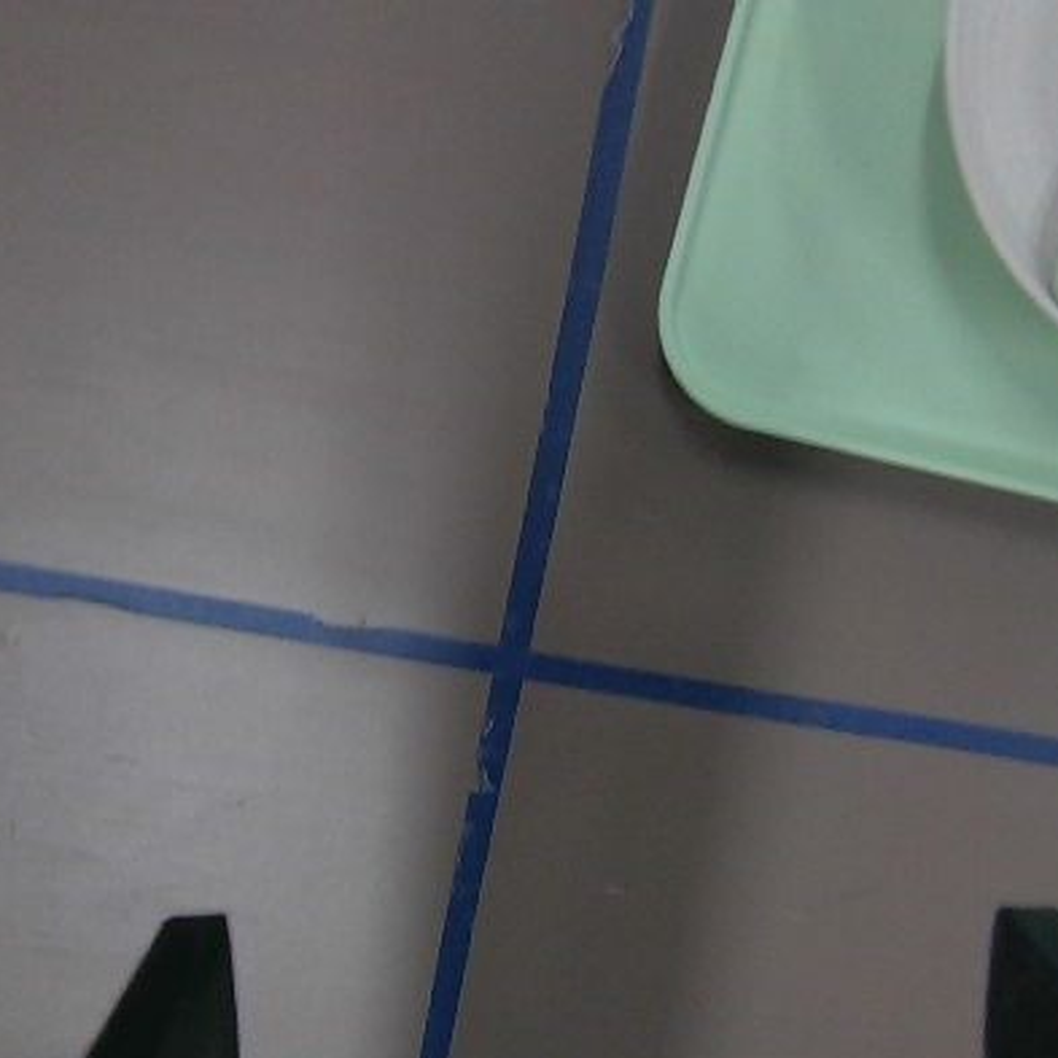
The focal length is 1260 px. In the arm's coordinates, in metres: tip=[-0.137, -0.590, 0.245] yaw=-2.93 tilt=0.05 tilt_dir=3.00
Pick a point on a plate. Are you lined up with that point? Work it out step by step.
Plate: at (1037, 68)
Spot straight below the gripper: (539, 598)
Error right in the picture ≈ 0.137 m
Error up in the picture ≈ 0.148 m
Picture right, in the arm's axes = (cos(yaw), sin(yaw)) = (cos(-2.93), sin(-2.93)) = (-0.978, -0.210)
Picture up, in the arm's axes = (-sin(yaw), cos(yaw)) = (0.210, -0.978)
Move = error right × picture right + error up × picture up = 0.137 × (-0.978, -0.210) + 0.148 × (0.210, -0.978) = (-0.103, -0.174) m
Goal = tip + move = (-0.137, -0.590) + (-0.103, -0.174) = (-0.240, -0.764) m
Length of the move = √((-0.103)² + (-0.174)²) = 0.202 m
Lined up (within 0.02 m)? 0.202 ≥ 0.02, so no
